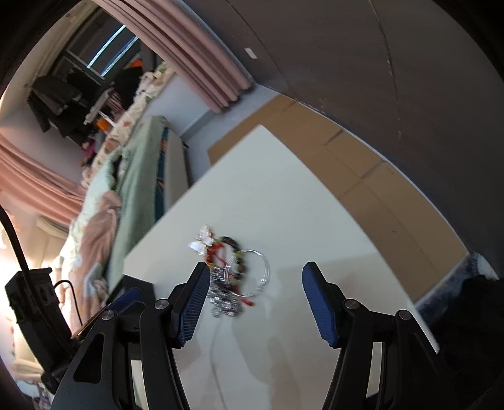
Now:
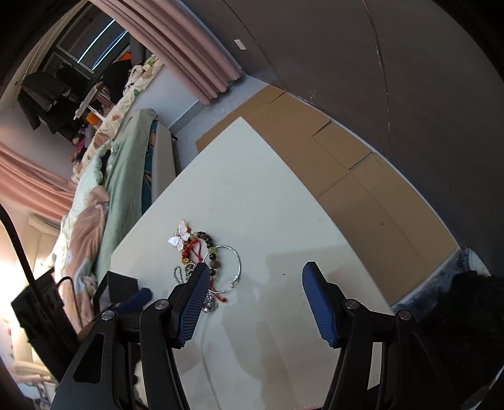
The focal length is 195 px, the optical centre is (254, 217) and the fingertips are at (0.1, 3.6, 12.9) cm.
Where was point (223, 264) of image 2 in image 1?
[249, 268]
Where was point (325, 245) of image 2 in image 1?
[355, 250]
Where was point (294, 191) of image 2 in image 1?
[321, 197]
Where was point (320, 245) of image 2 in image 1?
[349, 250]
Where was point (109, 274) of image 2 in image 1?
[125, 278]
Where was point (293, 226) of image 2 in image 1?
[321, 231]
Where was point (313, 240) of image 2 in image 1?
[341, 244]
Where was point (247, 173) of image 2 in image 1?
[272, 179]
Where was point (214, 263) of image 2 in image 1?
[241, 268]
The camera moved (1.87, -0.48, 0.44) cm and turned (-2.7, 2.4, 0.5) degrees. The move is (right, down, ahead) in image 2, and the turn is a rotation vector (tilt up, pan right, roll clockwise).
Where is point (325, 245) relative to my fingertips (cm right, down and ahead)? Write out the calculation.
Match in image 1: (355, 250)
Lens distortion: too large to triangulate
Depth by eye ≈ 14.5 cm
Right of the camera ≈ 5.6 cm
Down from the camera ≈ 2.3 cm
Offset = (right, down, depth) - fingertips = (5.6, 2.3, 14.5) - (0.1, 3.6, 12.9) = (5.5, -1.3, 1.6) cm
If I closed now, would that point be between the fingertips? no
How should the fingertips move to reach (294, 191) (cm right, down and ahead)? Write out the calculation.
Match in image 1: (321, 197)
Lens distortion: too large to triangulate
Depth by eye ≈ 17.8 cm
Right of the camera ≈ 3.8 cm
Down from the camera ≈ -2.3 cm
Offset = (right, down, depth) - fingertips = (3.8, -2.3, 17.8) - (0.1, 3.6, 12.9) = (3.7, -5.9, 4.9) cm
If I closed now, would that point be between the fingertips? no
